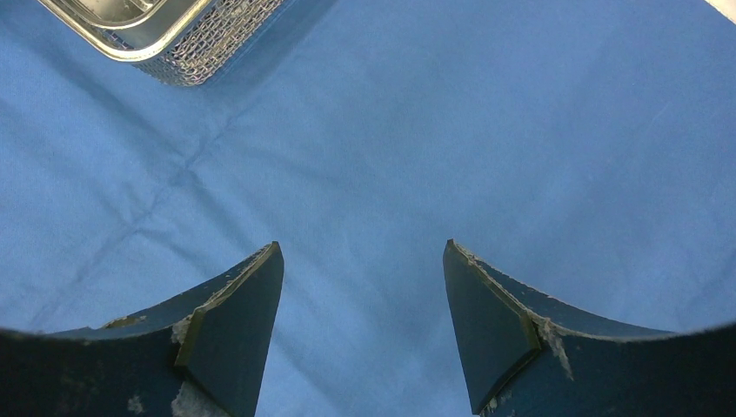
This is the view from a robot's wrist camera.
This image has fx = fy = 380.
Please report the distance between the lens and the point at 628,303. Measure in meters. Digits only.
0.261
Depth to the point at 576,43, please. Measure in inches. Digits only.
11.1
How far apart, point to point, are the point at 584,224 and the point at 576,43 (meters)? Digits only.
0.136
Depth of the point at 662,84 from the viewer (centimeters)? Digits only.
28.0
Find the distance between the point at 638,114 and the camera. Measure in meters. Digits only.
0.277
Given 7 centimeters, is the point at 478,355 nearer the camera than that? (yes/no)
No.
